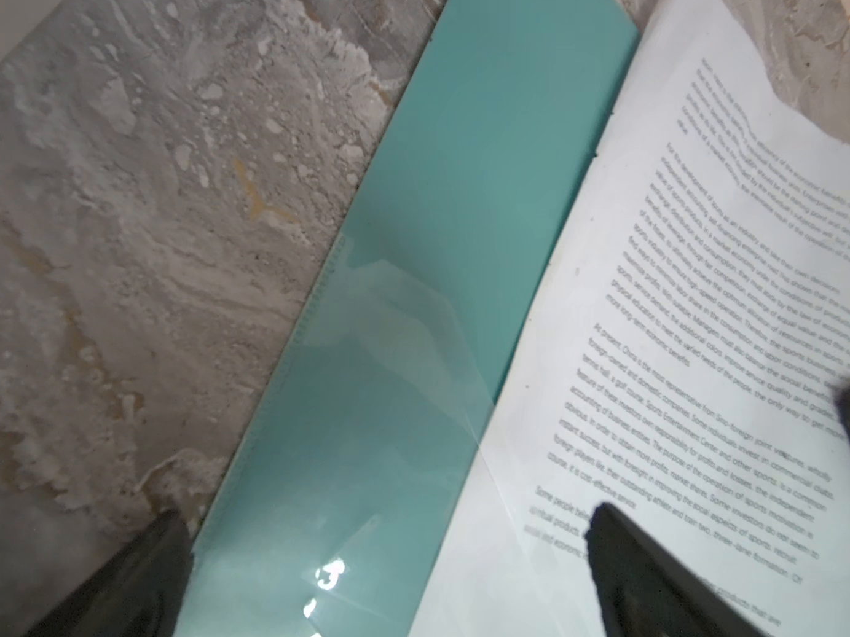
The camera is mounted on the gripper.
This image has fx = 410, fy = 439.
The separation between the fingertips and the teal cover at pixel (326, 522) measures 2.8 cm.
